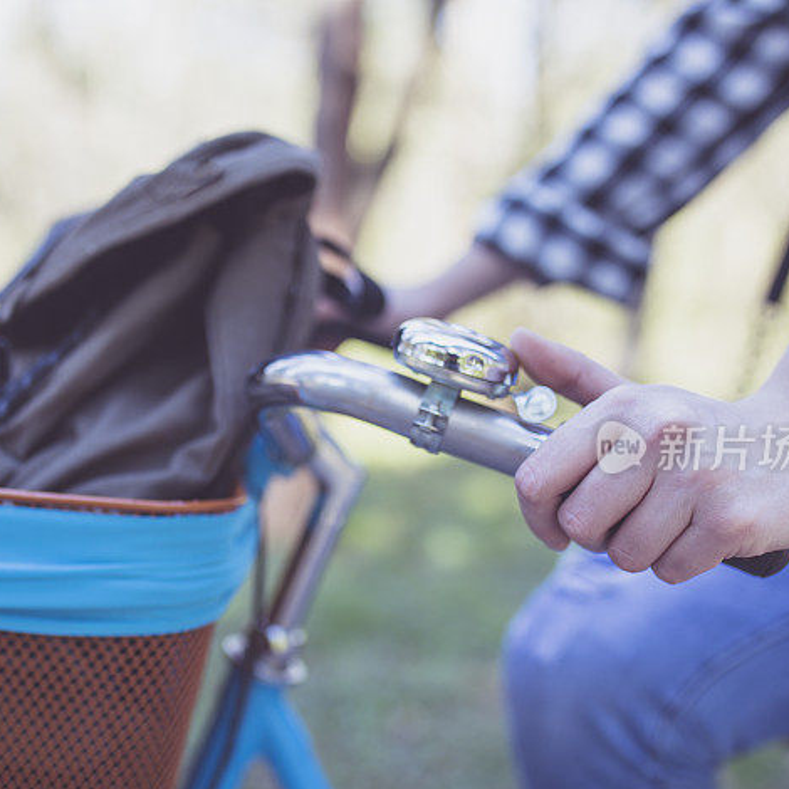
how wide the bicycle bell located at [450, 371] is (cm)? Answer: Maybe 6.0 cm.
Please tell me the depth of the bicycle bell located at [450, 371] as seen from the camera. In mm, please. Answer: The bicycle bell located at [450, 371] sits about 471 mm away.
